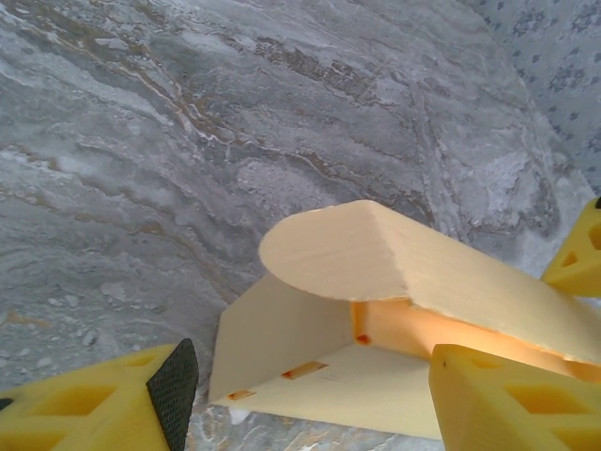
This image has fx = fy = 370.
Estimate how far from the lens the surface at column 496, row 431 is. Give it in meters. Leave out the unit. 0.061
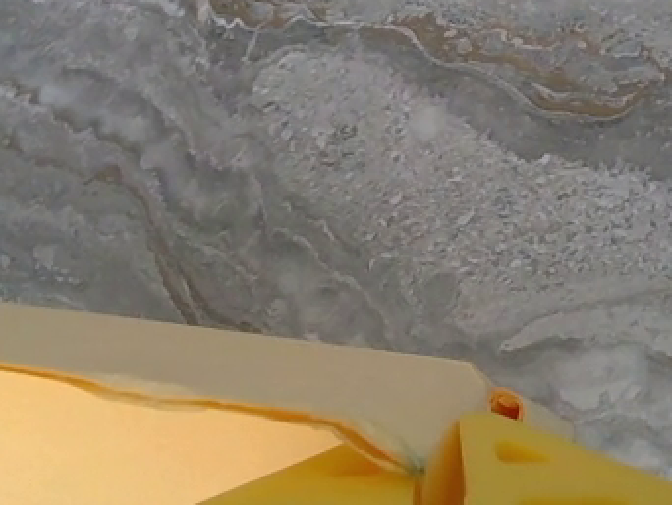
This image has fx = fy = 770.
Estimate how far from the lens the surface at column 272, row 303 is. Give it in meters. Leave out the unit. 0.241
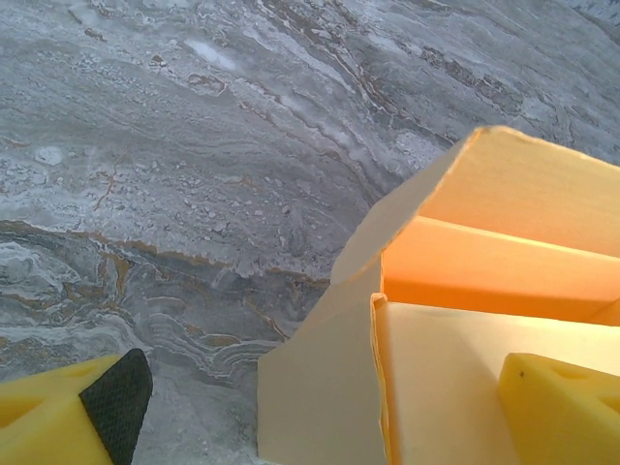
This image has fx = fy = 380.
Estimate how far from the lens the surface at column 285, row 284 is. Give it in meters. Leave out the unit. 0.193
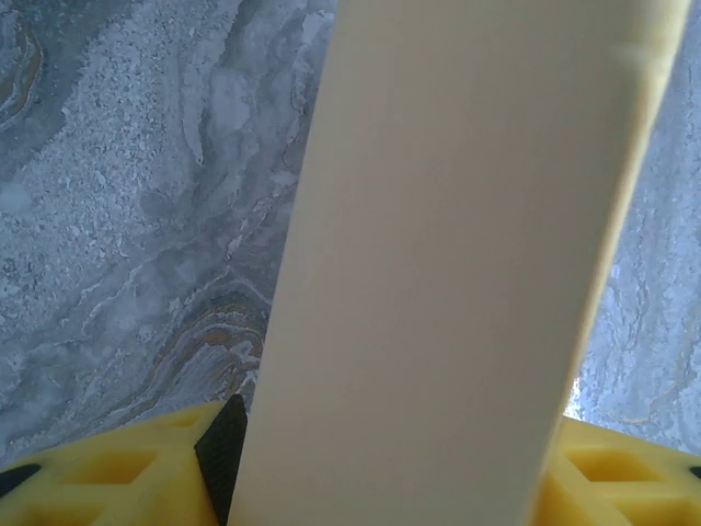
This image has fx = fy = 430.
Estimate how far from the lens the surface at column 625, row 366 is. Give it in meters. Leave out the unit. 0.169
